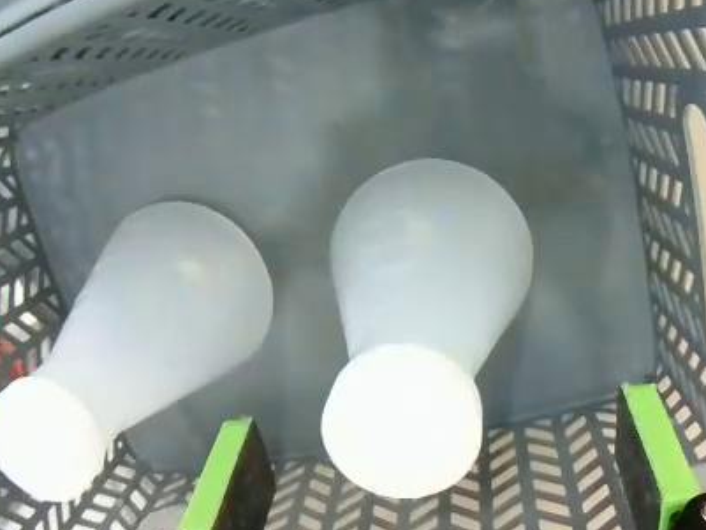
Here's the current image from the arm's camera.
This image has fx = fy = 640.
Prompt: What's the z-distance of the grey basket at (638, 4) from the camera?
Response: 7.2 in.

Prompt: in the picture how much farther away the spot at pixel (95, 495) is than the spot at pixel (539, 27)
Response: 2.4 in.

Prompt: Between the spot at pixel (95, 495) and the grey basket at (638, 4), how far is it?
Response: 12.8 in.

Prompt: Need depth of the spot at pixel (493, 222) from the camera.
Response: 9.3 in.

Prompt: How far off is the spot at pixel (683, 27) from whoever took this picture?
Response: 6.0 in.

